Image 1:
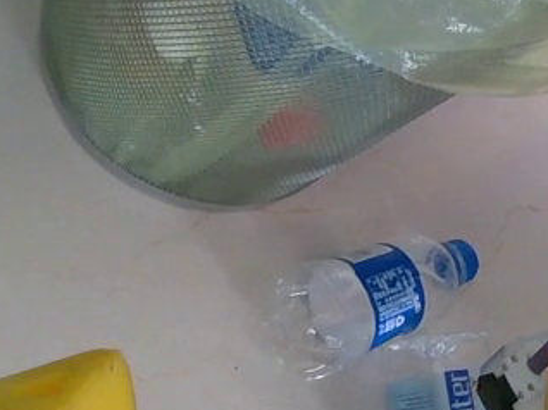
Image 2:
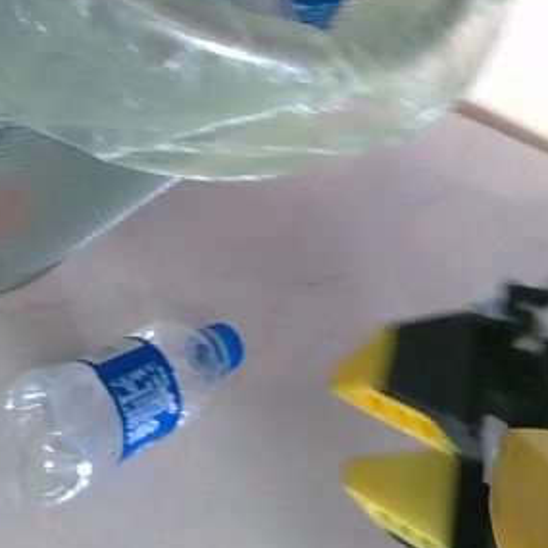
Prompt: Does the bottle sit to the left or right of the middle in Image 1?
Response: right

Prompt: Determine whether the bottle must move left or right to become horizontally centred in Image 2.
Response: right

